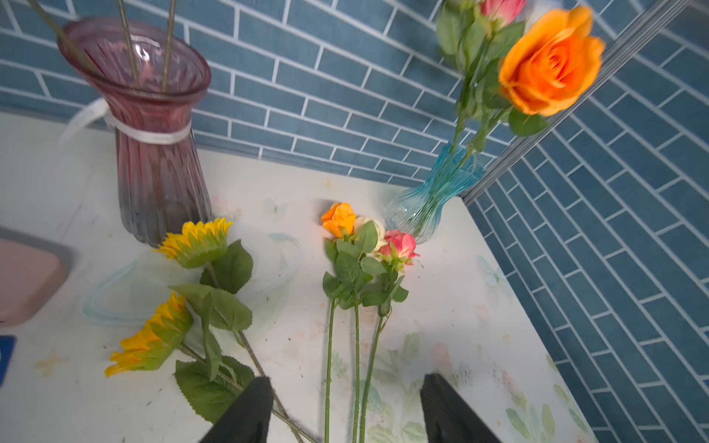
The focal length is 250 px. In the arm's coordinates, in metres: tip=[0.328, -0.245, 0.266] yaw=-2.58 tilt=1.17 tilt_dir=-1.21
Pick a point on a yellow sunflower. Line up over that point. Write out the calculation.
Yellow sunflower: at (195, 246)
Where the gripper would land: (249, 421)
Gap right in the picture ≈ -0.108 m
Gap up in the picture ≈ 0.161 m
Picture right, in the arm's axes = (cos(yaw), sin(yaw)) = (cos(-2.58), sin(-2.58)) = (-0.846, -0.533)
Picture up, in the arm's axes = (-sin(yaw), cos(yaw)) = (0.533, -0.846)
Move = gap right · picture right + gap up · picture up = -0.108 · (-0.846, -0.533) + 0.161 · (0.533, -0.846) = (0.177, -0.079) m
Target = tip + move = (0.328, -0.245) + (0.177, -0.079) = (0.505, -0.324) m
Distance to move = √(0.177² + (-0.079)²) = 0.194 m
Lined up to begin with (within 0.02 m)? 0.194 ≥ 0.02, so no
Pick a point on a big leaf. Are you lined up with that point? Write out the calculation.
Big leaf: at (235, 265)
Where the gripper would land: (249, 421)
Gap right in the picture ≈ -0.060 m
Gap up in the picture ≈ 0.163 m
Picture right, in the arm's axes = (cos(yaw), sin(yaw)) = (cos(-2.58), sin(-2.58)) = (-0.846, -0.533)
Picture up, in the arm's axes = (-sin(yaw), cos(yaw)) = (0.533, -0.846)
Move = gap right · picture right + gap up · picture up = -0.060 · (-0.846, -0.533) + 0.163 · (0.533, -0.846) = (0.138, -0.106) m
Target = tip + move = (0.328, -0.245) + (0.138, -0.106) = (0.466, -0.351) m
Distance to move = √(0.138² + (-0.106)²) = 0.174 m
Lined up (within 0.02 m)? 0.174 ≥ 0.02, so no
